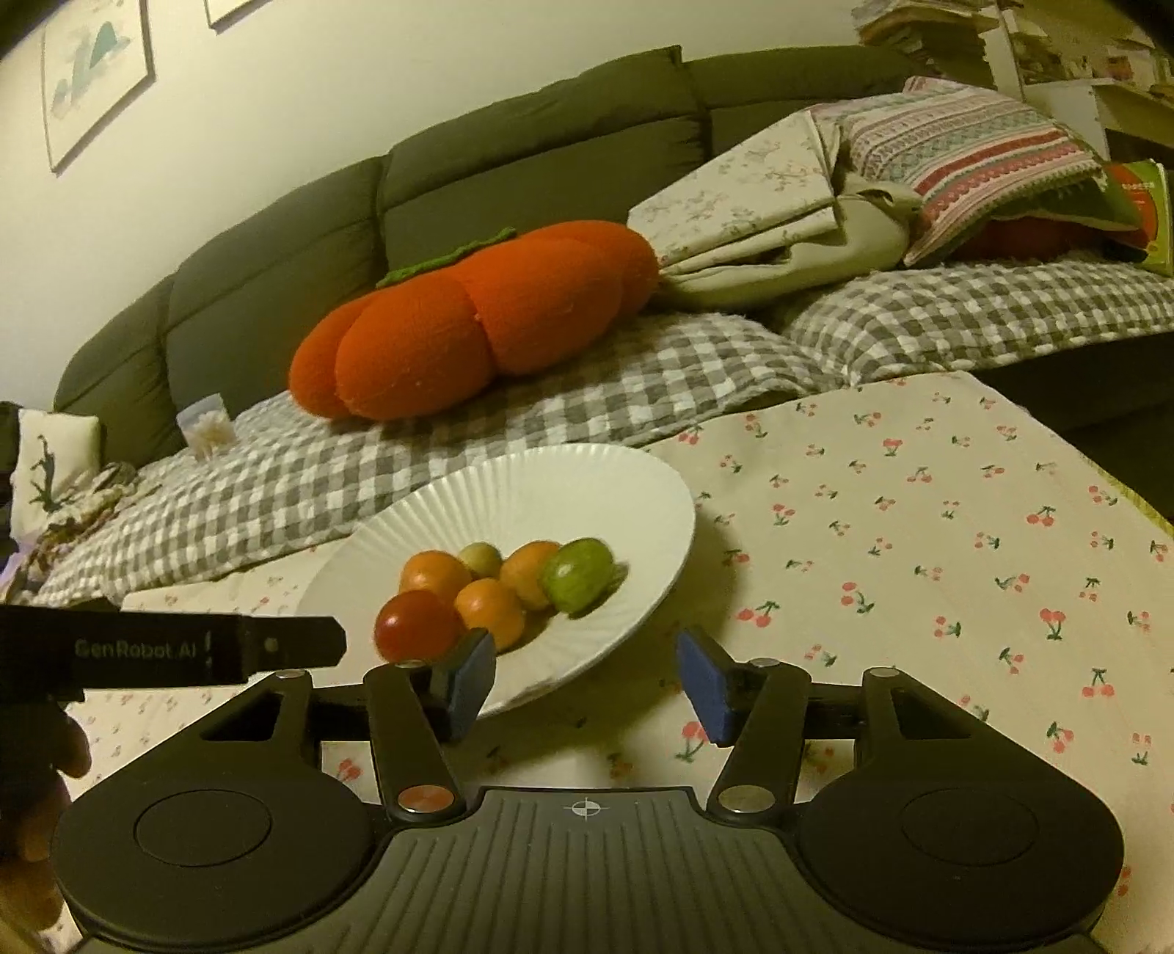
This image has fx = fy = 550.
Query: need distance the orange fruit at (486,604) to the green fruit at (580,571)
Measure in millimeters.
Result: 44mm
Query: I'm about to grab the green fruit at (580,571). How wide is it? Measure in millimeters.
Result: I'd say 33mm.
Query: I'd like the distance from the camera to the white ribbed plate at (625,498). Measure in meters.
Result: 0.28m from the camera.
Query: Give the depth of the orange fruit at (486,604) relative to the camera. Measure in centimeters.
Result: Its depth is about 23cm.
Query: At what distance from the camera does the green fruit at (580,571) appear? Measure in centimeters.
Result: It's about 23cm away.
